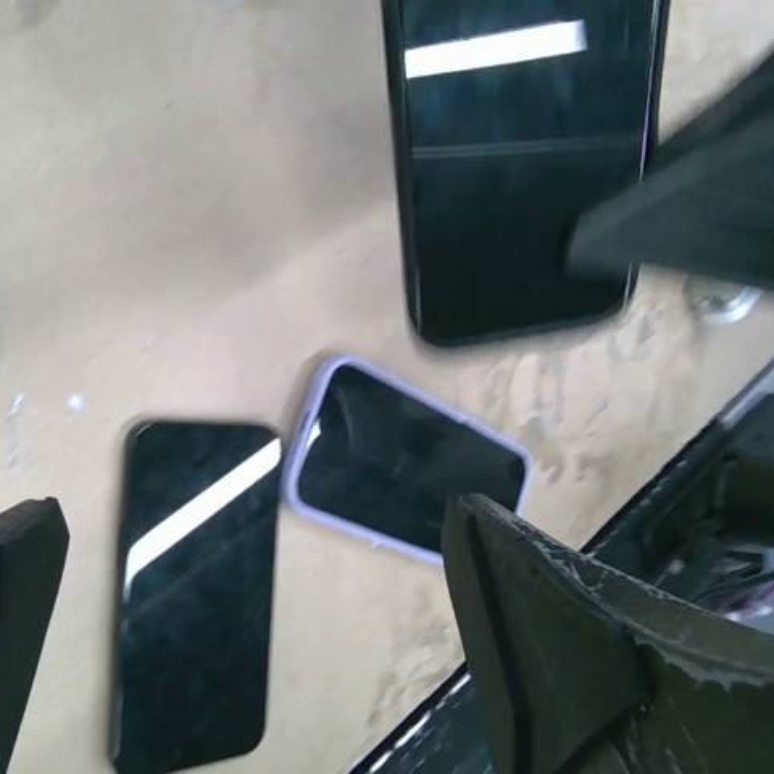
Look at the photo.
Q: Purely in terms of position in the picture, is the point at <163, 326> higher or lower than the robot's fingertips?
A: higher
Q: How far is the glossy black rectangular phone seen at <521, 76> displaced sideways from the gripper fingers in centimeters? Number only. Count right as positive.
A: +7.0
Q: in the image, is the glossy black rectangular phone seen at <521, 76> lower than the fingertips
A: no
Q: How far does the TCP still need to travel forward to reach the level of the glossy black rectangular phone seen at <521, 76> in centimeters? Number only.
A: 10.7
